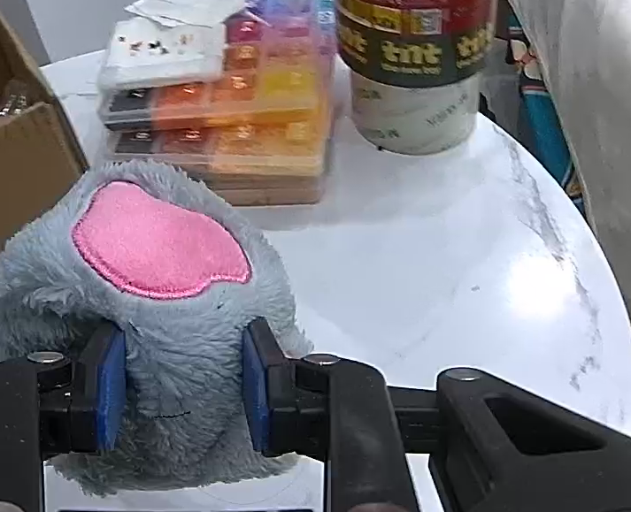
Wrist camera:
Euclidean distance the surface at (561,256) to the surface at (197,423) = 27.4 cm.
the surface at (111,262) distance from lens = 13.7 cm.
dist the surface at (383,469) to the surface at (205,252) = 8.6 cm.
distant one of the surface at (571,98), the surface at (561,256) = The surface at (571,98).
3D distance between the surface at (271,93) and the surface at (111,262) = 24.3 cm.
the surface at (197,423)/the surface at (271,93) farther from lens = The surface at (271,93).
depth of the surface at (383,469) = 7.2 cm.
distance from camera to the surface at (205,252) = 14.7 cm.
